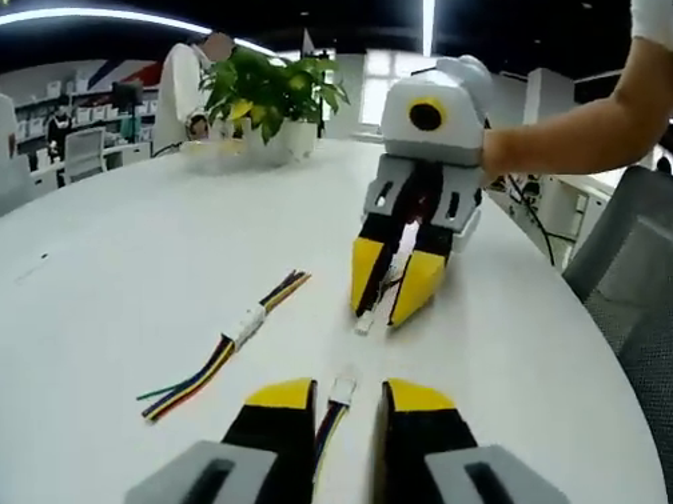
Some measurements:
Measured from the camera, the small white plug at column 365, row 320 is 18.3 centimetres away.
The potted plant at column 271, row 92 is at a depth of 55.7 centimetres.
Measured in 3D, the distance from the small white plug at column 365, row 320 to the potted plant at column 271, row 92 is 57.9 centimetres.
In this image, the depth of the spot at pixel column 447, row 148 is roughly 18.6 centimetres.
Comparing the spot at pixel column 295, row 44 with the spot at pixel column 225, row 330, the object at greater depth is the spot at pixel column 295, row 44.
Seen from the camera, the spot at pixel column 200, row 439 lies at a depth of 9.5 centimetres.
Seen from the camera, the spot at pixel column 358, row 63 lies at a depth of 484.7 centimetres.
